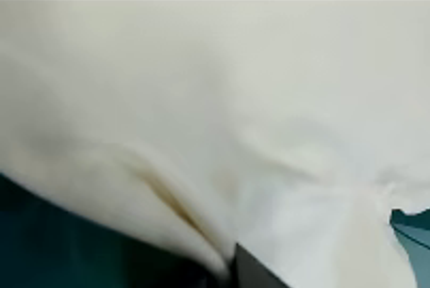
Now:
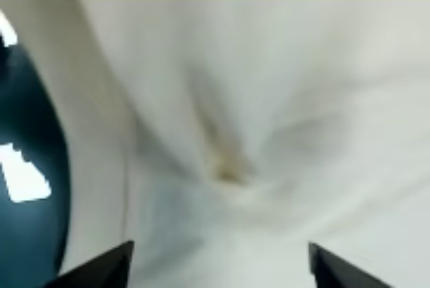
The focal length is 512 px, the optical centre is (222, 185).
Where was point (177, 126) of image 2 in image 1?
out of view
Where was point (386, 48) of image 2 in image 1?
out of view
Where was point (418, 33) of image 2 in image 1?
out of view
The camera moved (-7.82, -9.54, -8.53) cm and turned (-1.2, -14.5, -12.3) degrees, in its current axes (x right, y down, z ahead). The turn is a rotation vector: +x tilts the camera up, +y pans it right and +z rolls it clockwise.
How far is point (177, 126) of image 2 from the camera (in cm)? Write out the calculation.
Match in image 1: out of view, so can't triangulate
Depth by eye ≈ 24.4 cm
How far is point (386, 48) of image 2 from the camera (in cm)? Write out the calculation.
Match in image 1: out of view, so can't triangulate
Depth by eye ≈ 26.3 cm
